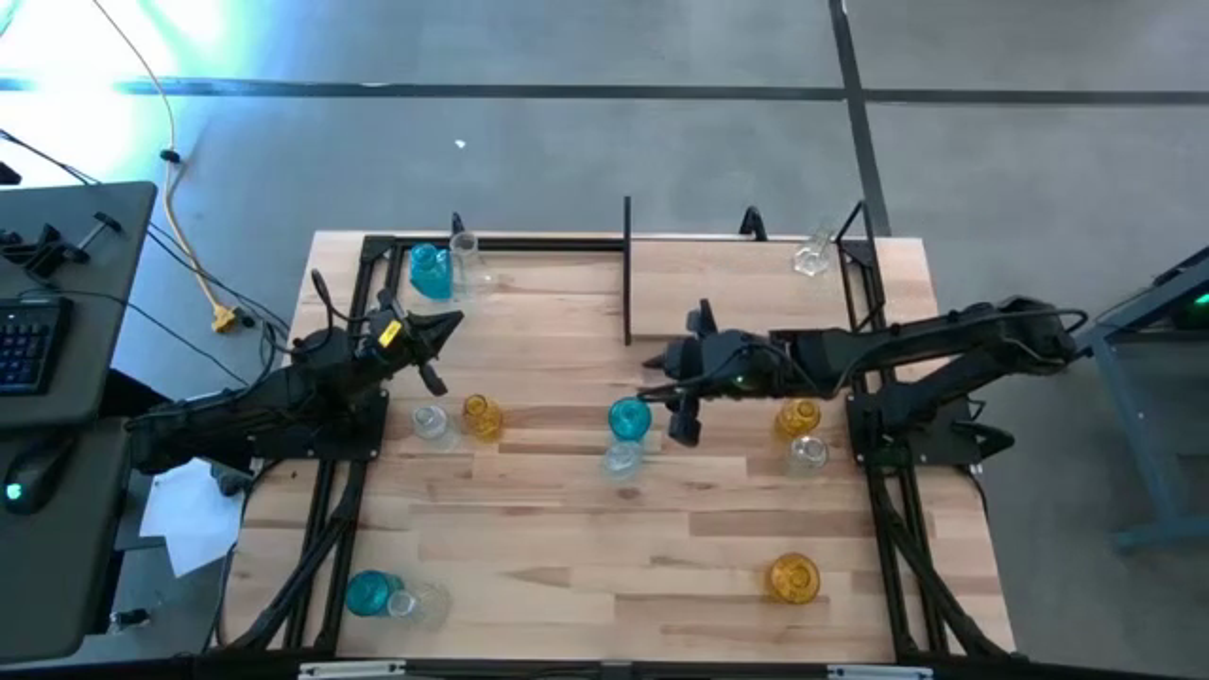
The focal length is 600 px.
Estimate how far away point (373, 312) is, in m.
0.837
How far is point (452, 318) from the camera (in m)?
0.914
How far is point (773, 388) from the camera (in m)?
0.741
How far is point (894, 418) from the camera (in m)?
0.897
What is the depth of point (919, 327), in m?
0.682
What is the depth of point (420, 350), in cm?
88.0
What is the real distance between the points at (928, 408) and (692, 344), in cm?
38.8
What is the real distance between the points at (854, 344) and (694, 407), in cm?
21.7
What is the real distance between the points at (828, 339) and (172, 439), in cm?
89.9
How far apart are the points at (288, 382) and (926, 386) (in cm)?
90.8
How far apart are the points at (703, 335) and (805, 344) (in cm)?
14.9
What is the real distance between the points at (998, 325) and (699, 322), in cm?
34.3
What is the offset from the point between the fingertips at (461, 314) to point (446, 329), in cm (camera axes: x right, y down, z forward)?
-1.8, 2.4, -1.8
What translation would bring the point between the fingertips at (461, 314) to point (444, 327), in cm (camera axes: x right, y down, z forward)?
-2.1, 2.1, -2.0
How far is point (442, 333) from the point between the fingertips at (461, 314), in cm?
4.3
